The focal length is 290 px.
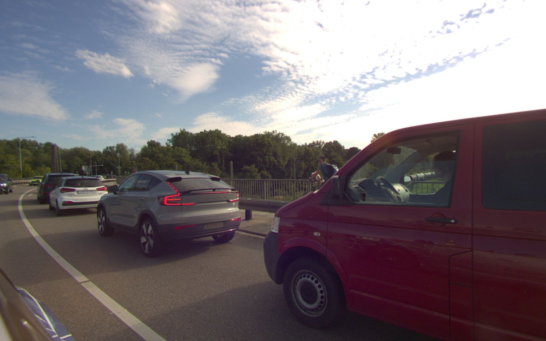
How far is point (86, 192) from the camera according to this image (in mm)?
10981

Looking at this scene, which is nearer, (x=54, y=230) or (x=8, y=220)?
(x=54, y=230)

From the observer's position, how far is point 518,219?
5.95 feet

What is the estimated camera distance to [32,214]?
11584 millimetres

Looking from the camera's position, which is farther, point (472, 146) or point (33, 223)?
point (33, 223)

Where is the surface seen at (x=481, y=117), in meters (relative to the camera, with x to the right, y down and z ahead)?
(1.50, -0.37, 2.08)

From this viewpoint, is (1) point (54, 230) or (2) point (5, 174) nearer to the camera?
(1) point (54, 230)

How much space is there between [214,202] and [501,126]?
438 cm

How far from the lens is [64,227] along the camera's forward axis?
27.6 feet

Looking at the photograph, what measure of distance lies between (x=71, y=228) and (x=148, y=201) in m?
4.89

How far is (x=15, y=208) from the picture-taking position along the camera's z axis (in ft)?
45.3

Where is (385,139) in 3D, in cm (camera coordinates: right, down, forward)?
(97, -26, 249)

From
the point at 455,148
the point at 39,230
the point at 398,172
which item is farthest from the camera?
the point at 39,230

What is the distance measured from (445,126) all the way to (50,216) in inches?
522

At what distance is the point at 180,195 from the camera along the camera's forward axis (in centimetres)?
489

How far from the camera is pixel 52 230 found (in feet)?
26.1

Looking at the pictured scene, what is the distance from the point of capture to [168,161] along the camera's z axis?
79.5m

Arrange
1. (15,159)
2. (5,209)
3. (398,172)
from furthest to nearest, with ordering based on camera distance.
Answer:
1. (15,159)
2. (5,209)
3. (398,172)

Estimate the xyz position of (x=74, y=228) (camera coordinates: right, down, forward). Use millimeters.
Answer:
(-5833, 1646, 8335)

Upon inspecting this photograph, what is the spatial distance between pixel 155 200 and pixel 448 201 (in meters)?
4.48

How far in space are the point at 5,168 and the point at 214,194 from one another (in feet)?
218

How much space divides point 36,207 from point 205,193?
14254 mm

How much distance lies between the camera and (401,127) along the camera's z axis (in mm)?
2451
